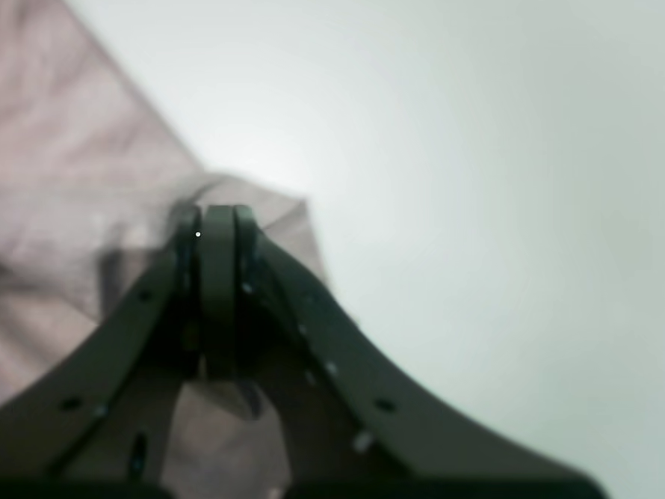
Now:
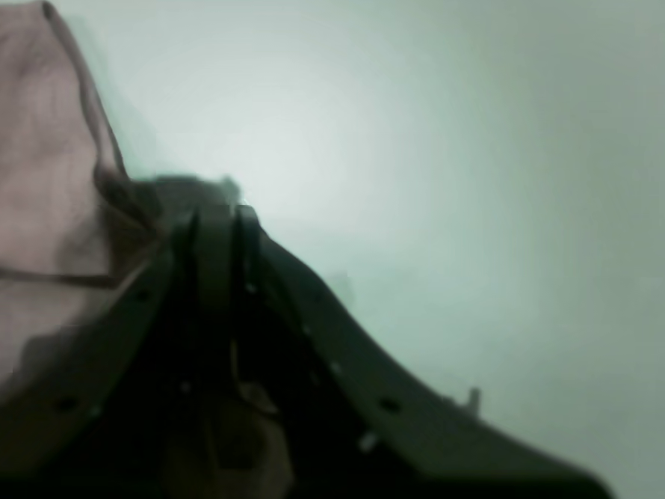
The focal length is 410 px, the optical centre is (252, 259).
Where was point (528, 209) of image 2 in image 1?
[438, 146]
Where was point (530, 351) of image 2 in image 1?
[467, 262]
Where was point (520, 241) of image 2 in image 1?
[437, 171]
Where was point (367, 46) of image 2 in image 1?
[293, 39]
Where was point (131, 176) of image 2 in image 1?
moved
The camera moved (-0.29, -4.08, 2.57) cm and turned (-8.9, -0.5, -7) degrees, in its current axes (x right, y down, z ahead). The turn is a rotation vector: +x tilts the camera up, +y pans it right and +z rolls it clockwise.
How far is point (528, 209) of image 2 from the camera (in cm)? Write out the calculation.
Match in image 1: (438, 146)
Lens distortion: small
Corrected for the turn = (438, 146) rotated by (8.9, 0.5, 7) degrees = (470, 99)
Shift in y = 99 - 209 = -110 px
Pixels from centre = 99 - 259 = -160 px
Depth = (focal length * move down - pixels from centre * move ahead) / shift = (410 * (-4.08) - (-160) * 2.57) / (-110) = (-1672.8 - (-411.2)) / (-110) = -1261.6 / (-110) = 11.5 cm
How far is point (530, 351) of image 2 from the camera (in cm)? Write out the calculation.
Match in image 1: (467, 262)
Lens distortion: small
Corrected for the turn = (467, 262) rotated by (8.9, 0.5, 7) degrees = (475, 225)
Shift in y = 225 - 351 = -126 px
Pixels from centre = 225 - 259 = -34 px
Depth = (focal length * move down - pixels from centre * move ahead) / shift = (410 * (-4.08) - (-34) * 2.57) / (-126) = (-1672.8 - (-87.38)) / (-126) = -1585.42 / (-126) = 12.6 cm
